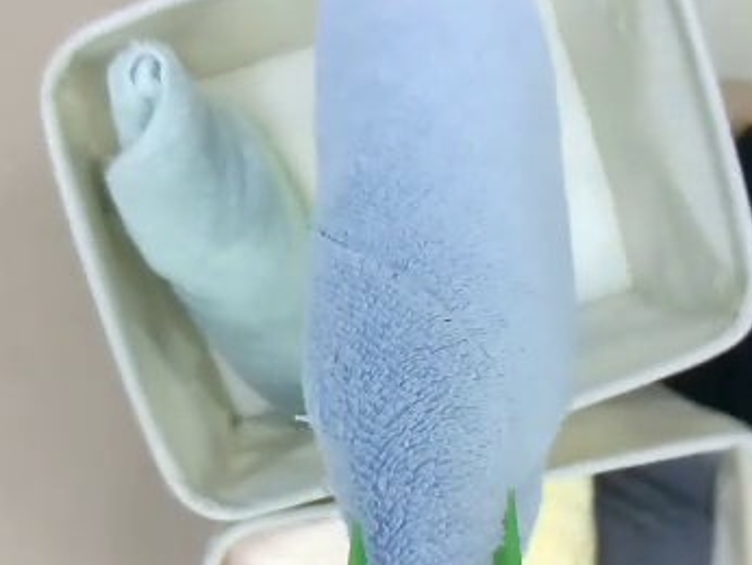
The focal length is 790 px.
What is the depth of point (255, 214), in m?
0.308
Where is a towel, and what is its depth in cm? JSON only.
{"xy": [429, 333], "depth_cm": 14.1}
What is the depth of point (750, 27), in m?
1.361
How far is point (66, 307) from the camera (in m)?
0.435
